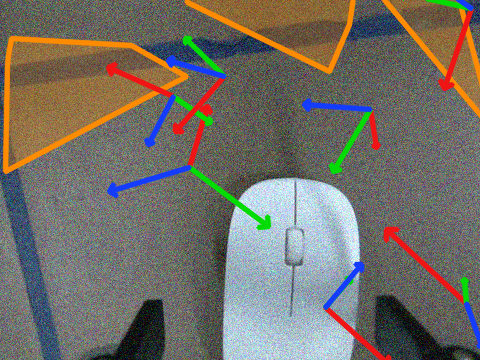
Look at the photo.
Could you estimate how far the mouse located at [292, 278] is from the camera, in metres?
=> 0.150 meters
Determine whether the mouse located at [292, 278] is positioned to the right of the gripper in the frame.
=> yes
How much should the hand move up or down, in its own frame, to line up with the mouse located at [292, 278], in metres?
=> up 0.016 meters
